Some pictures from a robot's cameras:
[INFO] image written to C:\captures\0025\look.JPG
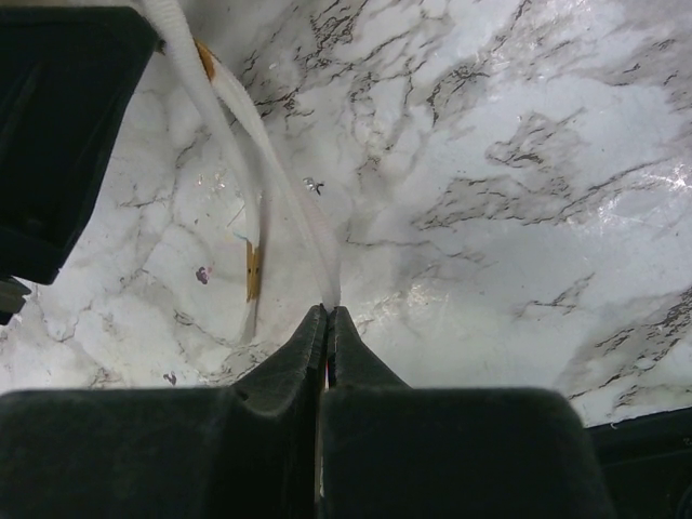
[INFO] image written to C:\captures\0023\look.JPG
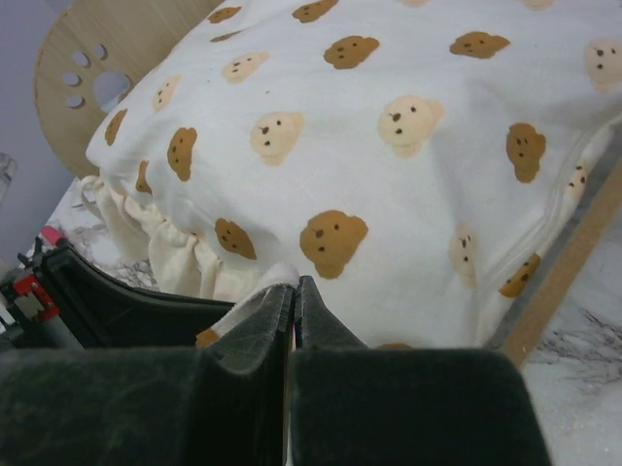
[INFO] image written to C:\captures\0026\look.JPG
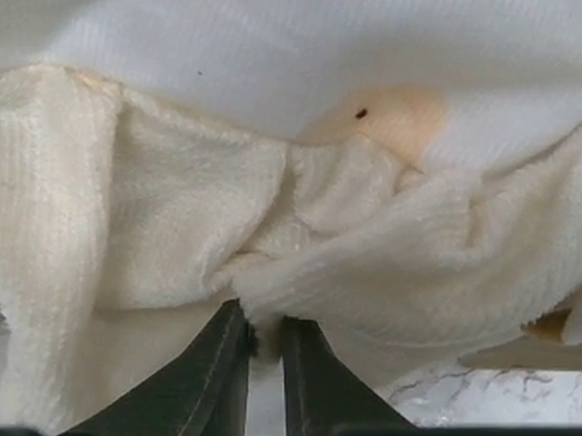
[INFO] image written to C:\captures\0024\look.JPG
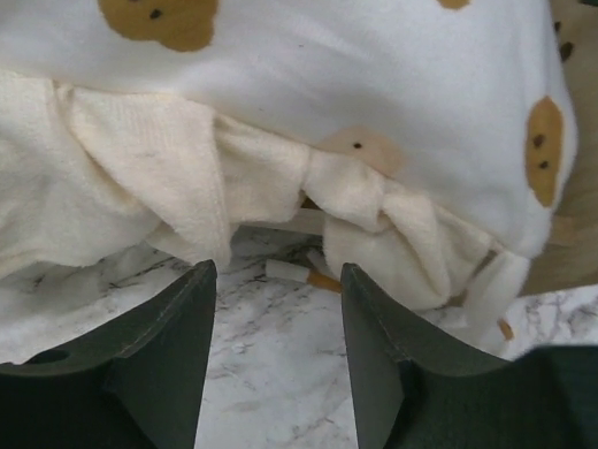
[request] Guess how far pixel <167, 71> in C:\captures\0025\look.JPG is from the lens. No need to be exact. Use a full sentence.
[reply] The distance from the camera to pixel <167, 71> in C:\captures\0025\look.JPG is 20 centimeters.
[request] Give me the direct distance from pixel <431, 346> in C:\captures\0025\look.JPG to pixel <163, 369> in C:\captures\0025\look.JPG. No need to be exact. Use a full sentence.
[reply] The vector from pixel <431, 346> in C:\captures\0025\look.JPG to pixel <163, 369> in C:\captures\0025\look.JPG has a length of 17 centimeters.
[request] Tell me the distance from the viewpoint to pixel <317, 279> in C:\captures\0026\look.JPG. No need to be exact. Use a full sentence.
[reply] Pixel <317, 279> in C:\captures\0026\look.JPG sits 13 centimeters from the camera.
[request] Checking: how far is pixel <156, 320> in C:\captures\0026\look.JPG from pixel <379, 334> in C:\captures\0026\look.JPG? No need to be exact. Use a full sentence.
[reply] From pixel <156, 320> in C:\captures\0026\look.JPG to pixel <379, 334> in C:\captures\0026\look.JPG it is 5 centimeters.
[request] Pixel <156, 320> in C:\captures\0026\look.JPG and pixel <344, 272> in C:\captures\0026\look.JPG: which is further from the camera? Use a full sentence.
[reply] Between pixel <156, 320> in C:\captures\0026\look.JPG and pixel <344, 272> in C:\captures\0026\look.JPG, the object deeper in the scene is pixel <156, 320> in C:\captures\0026\look.JPG.
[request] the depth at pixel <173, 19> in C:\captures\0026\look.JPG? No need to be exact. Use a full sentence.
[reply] Measured from the camera, pixel <173, 19> in C:\captures\0026\look.JPG is 12 centimeters away.
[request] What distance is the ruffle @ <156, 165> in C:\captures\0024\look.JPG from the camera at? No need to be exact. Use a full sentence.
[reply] The ruffle @ <156, 165> in C:\captures\0024\look.JPG sits 14 centimeters from the camera.
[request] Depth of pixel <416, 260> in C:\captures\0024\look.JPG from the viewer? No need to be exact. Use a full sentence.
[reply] From the lens, pixel <416, 260> in C:\captures\0024\look.JPG is about 16 centimeters away.
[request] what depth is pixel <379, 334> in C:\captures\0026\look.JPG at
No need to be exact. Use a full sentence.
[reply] The z-distance from the camera to pixel <379, 334> in C:\captures\0026\look.JPG is 13 centimeters.
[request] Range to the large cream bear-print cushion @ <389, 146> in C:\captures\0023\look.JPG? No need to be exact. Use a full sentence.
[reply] From the look of it, the large cream bear-print cushion @ <389, 146> in C:\captures\0023\look.JPG is 22 centimeters from the camera.
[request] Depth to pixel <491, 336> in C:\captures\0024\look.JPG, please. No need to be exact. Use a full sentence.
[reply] From the lens, pixel <491, 336> in C:\captures\0024\look.JPG is about 30 centimeters away.
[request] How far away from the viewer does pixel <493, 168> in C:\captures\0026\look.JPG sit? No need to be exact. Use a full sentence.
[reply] The picture puts pixel <493, 168> in C:\captures\0026\look.JPG at a depth of 13 centimeters.
